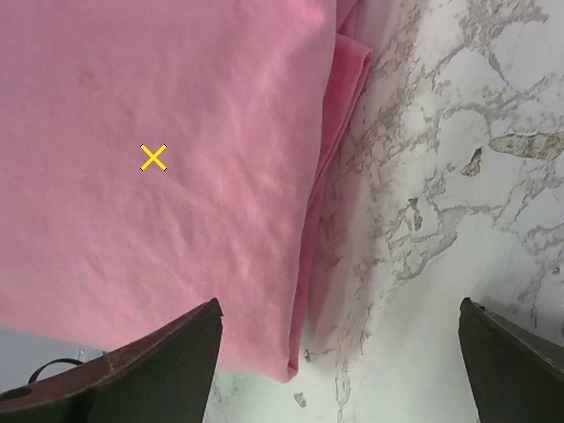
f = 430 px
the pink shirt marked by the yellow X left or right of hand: left
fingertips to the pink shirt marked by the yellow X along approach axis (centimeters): 8.0
